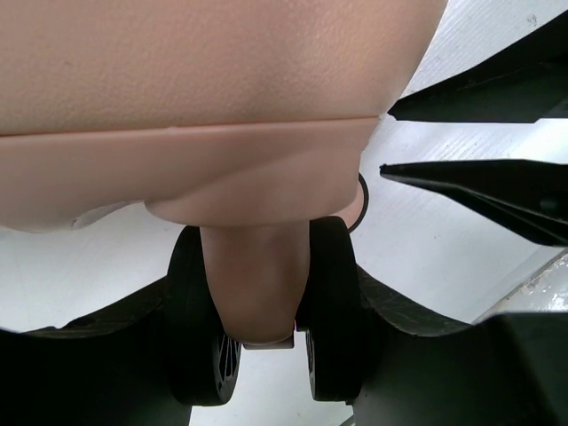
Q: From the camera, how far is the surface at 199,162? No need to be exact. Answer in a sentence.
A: I'd estimate 6 cm.
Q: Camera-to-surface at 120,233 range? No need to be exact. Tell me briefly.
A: 30 cm from the camera.
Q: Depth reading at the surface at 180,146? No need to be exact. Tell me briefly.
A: 6 cm or so.
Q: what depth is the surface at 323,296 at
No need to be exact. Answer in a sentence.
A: The depth is 9 cm.
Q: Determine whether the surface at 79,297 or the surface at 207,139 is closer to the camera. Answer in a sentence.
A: The surface at 207,139 sits closer.
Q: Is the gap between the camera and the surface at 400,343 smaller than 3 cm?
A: no
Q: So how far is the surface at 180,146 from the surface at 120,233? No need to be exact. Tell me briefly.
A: Looks like 27 cm.
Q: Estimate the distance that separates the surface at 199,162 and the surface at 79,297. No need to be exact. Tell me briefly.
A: ~32 cm
